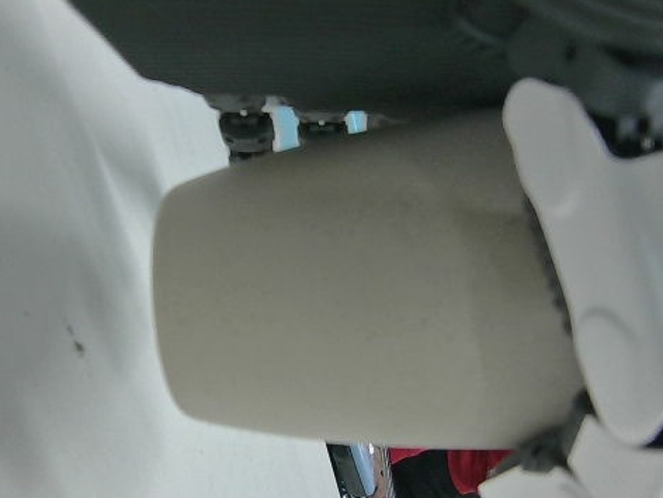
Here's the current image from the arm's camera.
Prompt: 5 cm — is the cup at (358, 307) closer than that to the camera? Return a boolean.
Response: false

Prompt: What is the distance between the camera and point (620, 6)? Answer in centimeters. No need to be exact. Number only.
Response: 6

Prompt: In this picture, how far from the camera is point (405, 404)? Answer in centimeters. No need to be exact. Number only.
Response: 11

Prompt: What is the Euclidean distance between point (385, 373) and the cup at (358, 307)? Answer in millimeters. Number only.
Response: 12

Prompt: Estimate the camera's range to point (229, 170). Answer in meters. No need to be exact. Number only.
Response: 0.13

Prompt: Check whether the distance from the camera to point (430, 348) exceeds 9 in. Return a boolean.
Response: false

